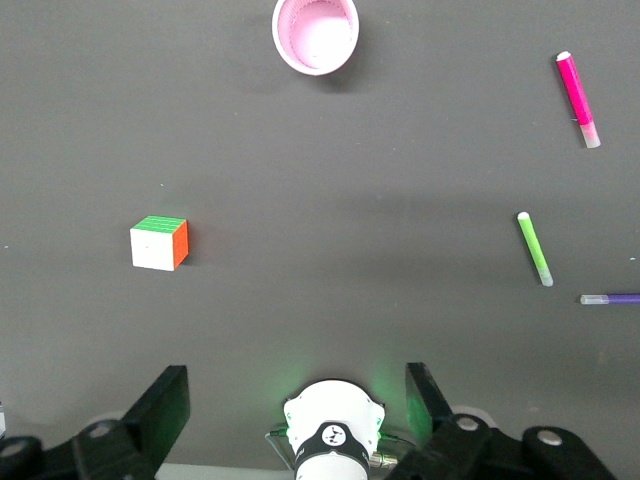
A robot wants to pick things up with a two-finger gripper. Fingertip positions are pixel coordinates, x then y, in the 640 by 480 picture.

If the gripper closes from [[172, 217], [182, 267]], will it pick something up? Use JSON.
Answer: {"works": true}

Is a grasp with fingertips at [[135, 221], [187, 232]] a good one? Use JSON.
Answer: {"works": true}

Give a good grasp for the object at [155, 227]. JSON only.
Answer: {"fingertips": [[132, 220], [190, 233]]}

